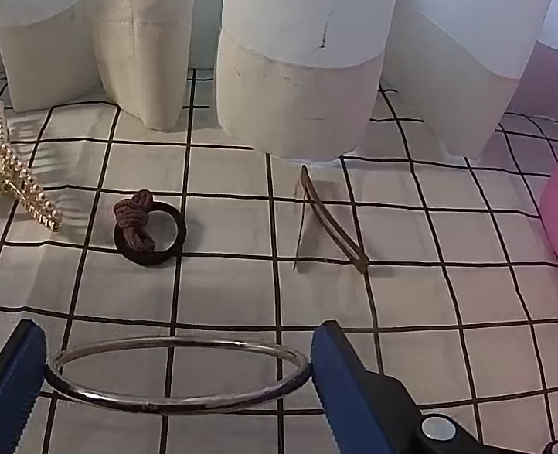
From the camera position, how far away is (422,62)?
11.99 inches

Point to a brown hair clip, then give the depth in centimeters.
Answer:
(330, 227), 25.2 centimeters

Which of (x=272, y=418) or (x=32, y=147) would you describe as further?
(x=32, y=147)

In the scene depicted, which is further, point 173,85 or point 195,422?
point 173,85

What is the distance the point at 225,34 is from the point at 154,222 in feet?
0.351

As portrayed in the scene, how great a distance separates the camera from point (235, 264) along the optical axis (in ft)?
0.754

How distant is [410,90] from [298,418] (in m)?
0.240

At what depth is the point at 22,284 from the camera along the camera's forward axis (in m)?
0.201

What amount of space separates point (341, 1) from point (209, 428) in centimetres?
19.5

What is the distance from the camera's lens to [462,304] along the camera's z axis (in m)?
0.236

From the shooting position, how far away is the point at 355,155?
0.969 feet

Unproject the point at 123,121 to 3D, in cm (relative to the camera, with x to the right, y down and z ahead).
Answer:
(-9.6, -6.7, 28.1)

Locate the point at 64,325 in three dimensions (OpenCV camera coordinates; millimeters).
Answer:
(-94, 45, 193)

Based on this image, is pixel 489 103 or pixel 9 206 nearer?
pixel 9 206

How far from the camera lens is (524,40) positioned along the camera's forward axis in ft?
0.782

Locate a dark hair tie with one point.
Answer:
[148, 234]

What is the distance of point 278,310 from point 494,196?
17.1 centimetres

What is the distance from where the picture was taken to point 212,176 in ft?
0.866

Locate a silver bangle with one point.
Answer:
(175, 404)

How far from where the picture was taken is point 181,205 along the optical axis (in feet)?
0.813
